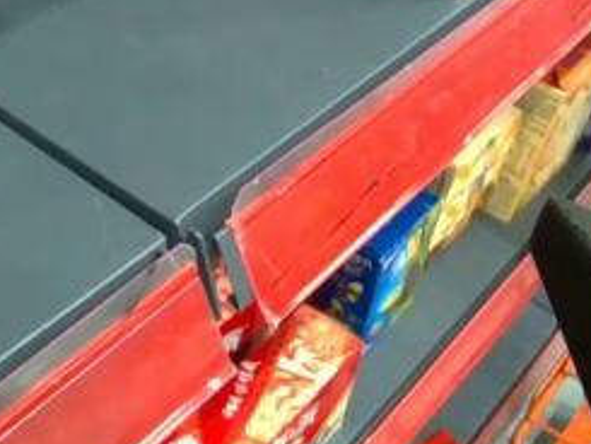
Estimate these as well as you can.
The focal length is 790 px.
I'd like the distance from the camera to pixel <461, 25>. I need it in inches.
The depth at pixel <461, 25> is 13.2in.
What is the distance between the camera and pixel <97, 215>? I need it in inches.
Along the camera's viewing axis, pixel <97, 215> is 9.3in out.
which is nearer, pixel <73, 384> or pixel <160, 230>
From the camera's viewpoint, the closer of pixel <73, 384> and pixel <160, 230> is pixel <73, 384>.
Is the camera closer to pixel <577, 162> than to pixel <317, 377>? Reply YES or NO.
NO.
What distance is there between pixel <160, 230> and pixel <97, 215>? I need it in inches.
The direct distance between pixel <160, 230> and pixel <97, 215> works out to 0.8in.
